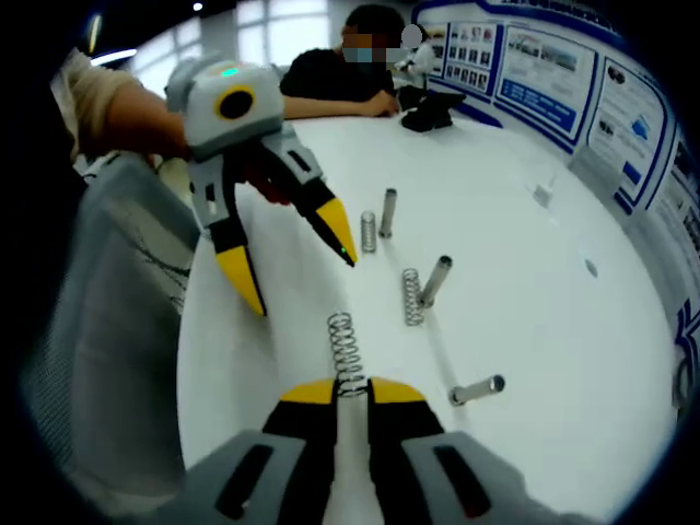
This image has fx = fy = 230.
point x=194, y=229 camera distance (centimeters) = 25
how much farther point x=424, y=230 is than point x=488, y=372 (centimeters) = 10
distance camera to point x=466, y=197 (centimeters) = 31
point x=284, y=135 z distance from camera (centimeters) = 15
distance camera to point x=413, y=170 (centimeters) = 35
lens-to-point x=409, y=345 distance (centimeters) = 18
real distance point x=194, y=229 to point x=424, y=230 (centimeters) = 30
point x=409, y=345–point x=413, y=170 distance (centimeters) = 29
